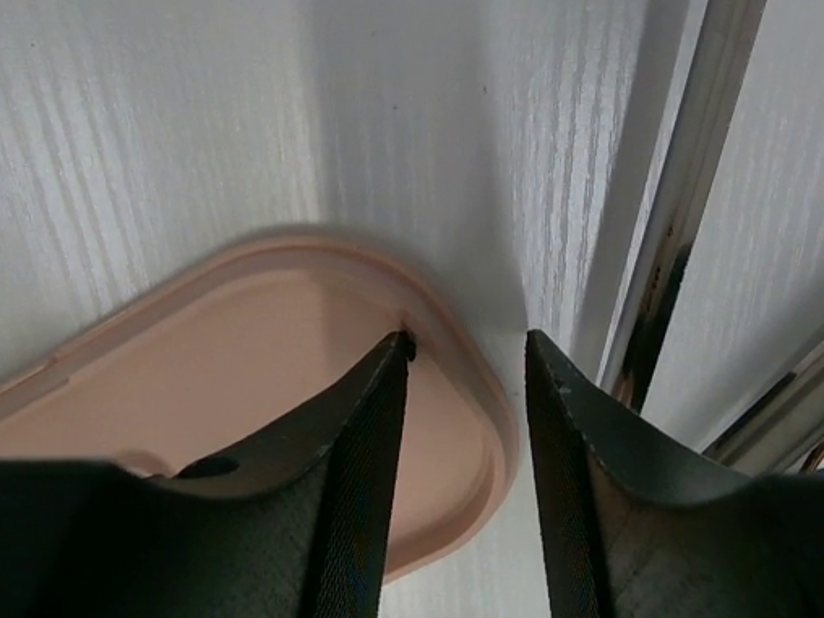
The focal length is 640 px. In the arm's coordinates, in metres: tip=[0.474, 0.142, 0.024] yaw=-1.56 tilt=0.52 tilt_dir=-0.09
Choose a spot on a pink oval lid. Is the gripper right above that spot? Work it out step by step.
Pink oval lid: at (234, 343)
Spot straight below the gripper: (459, 329)
Offset right in the image ≈ -0.053 m
Offset up in the image ≈ -0.002 m
Image right, in the arm's axes = (cos(yaw), sin(yaw)) = (cos(-1.56), sin(-1.56)) = (0.011, -1.000)
Image up, in the arm's axes = (-sin(yaw), cos(yaw)) = (1.000, 0.011)
Move = offset right × image right + offset up × image up = -0.053 × (0.011, -1.000) + (-0.002) × (1.000, 0.011) = (-0.003, 0.053) m
New position = tip + move = (0.474, 0.142) + (-0.003, 0.053) = (0.471, 0.195) m
Length of the move = √((-0.003)² + 0.053²) = 0.053 m
Lined up (within 0.02 m)? 0.053 ≥ 0.02, so no
